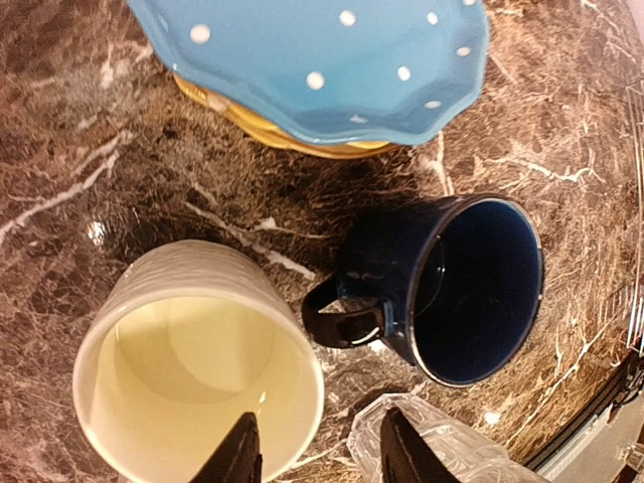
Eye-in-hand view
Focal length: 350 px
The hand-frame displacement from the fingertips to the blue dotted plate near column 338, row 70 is 0.7 cm right, 9.9 cm up and 8.4 cm forward.
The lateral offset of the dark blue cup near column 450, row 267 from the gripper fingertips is 8.2 cm right.
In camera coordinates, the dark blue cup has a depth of 20.4 cm.
